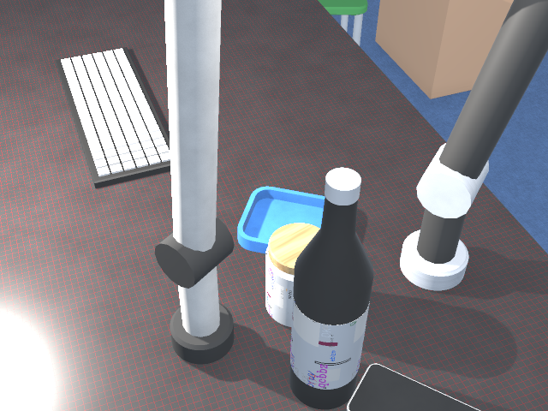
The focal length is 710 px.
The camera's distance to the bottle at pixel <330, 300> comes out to 25.7 inches.
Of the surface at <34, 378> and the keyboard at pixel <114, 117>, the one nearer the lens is the surface at <34, 378>.
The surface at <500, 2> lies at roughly 102.4 inches from the camera.
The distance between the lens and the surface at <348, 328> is 26.9 inches.
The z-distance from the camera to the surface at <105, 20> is 55.3 inches.
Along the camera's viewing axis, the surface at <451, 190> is 31.3 inches out.
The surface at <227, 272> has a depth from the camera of 36.3 inches.
